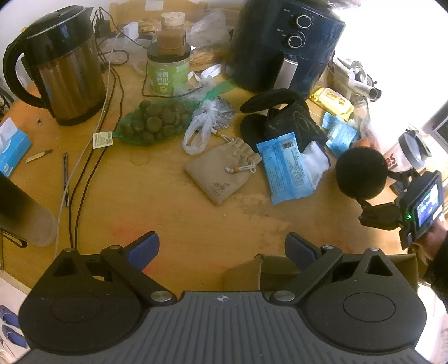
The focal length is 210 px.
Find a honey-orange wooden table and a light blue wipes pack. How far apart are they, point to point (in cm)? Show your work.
Honey-orange wooden table: pixel (168, 202), depth ≈ 35.4 cm
Light blue wipes pack: pixel (285, 164), depth ≈ 38.0 cm
Offset in the image plane ≈ 22.4 cm
Depth offset = 38.0 - 35.4 = 2.6 cm
Total distance = sqrt(offset in the image plane^2 + depth offset^2) = sqrt(22.4^2 + 2.6^2) = 22.6 cm
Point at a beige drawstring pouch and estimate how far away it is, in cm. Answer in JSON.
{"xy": [221, 170], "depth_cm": 38.7}
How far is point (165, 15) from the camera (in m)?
0.312
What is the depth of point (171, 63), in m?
0.376
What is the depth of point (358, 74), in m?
0.474
